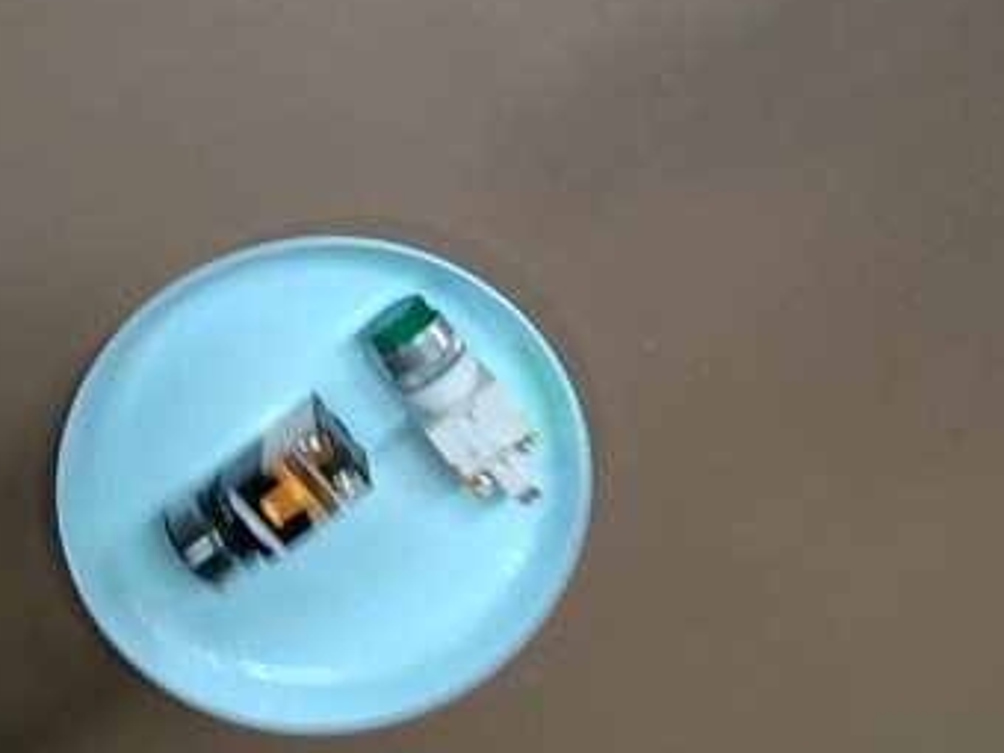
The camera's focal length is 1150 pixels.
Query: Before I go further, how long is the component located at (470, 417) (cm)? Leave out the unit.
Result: 8.1
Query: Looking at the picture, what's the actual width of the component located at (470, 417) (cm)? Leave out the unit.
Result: 2.8
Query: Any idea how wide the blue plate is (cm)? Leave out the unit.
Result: 18.7
